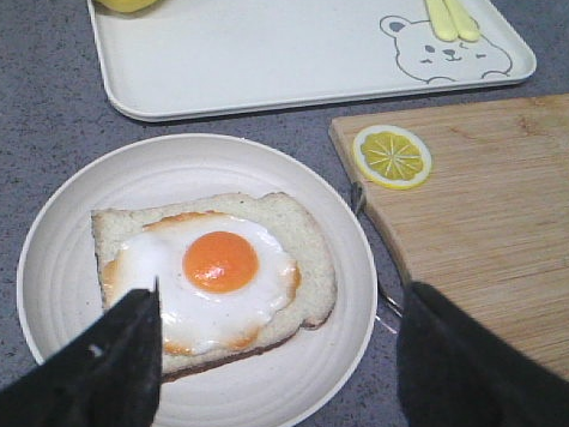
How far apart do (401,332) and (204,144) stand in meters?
0.29

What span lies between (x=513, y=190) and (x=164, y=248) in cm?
25.4

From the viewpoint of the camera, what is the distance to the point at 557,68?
1.808 feet

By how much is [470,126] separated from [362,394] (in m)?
0.23

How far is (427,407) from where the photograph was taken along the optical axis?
0.10 meters

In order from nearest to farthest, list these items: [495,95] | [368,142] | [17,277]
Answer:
[17,277] → [368,142] → [495,95]

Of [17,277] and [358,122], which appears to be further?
[358,122]

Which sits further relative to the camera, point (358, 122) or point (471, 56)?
point (471, 56)

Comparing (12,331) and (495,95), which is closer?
(12,331)

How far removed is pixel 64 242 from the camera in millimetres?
340

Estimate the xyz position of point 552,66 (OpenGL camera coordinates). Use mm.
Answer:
(251, 138, -551)

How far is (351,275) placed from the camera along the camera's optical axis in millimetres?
357

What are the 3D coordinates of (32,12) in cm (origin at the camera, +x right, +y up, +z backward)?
(-20.5, 16.3, -47.2)

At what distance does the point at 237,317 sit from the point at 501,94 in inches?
12.99

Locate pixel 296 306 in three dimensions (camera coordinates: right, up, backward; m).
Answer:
(0.007, -0.052, -0.335)

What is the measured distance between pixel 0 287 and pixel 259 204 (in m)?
0.15

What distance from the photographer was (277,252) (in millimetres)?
348

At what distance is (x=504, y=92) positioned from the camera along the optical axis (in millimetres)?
515

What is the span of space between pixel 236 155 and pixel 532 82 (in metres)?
0.30

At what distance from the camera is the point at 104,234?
0.34 meters

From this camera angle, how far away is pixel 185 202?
363mm

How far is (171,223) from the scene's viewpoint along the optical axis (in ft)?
1.14

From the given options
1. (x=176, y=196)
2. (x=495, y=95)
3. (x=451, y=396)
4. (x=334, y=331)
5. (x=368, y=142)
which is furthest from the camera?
(x=495, y=95)
